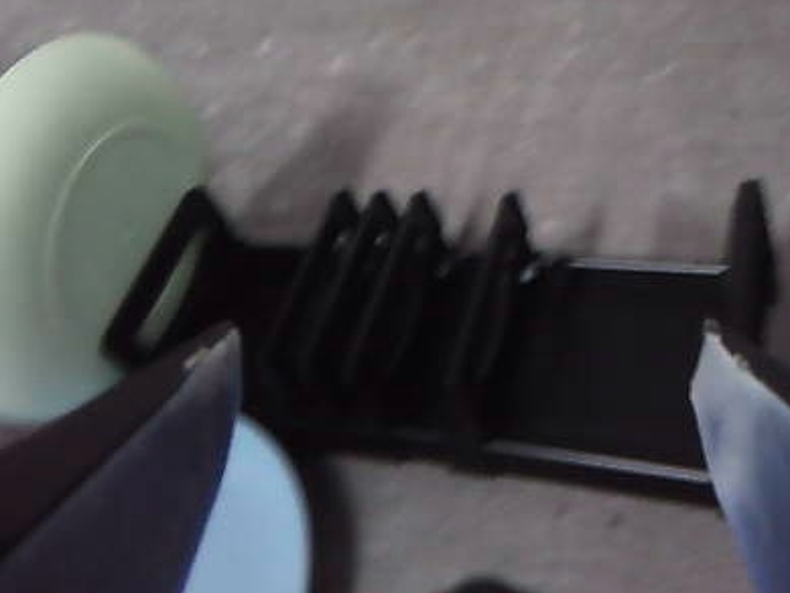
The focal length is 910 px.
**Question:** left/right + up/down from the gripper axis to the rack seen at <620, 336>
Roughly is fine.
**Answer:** 7 centimeters to the right and 16 centimeters down

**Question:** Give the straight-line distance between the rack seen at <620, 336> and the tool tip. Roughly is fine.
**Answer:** 32 centimeters

